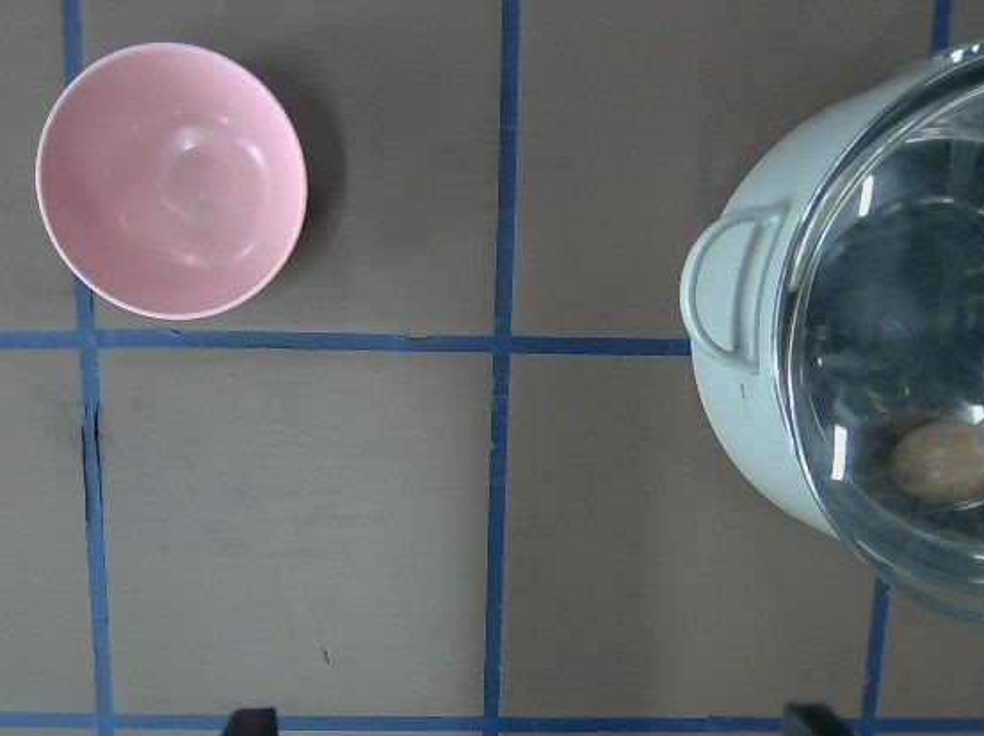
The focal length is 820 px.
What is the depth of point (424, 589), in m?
0.503
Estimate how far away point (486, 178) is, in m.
0.467
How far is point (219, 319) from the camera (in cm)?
47.6
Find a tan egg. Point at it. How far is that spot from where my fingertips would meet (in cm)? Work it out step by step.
Where the fingertips would meet: at (524, 724), depth ≈ 16.0 cm
Tan egg: at (949, 457), depth ≈ 42.3 cm
Ahead = object depth - fingertip depth = 42.3 - 16.0 = 26.3 cm
Right of the fingertips ≈ 23.8 cm
Down from the fingertips ≈ -4.2 cm
Straight-line distance = sqrt(ahead^2 + right^2 + down^2) = sqrt(26.3^2 + 23.8^2 + (-4.2)^2) = 35.7 cm
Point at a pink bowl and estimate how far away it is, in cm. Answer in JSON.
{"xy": [171, 178], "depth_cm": 45.7}
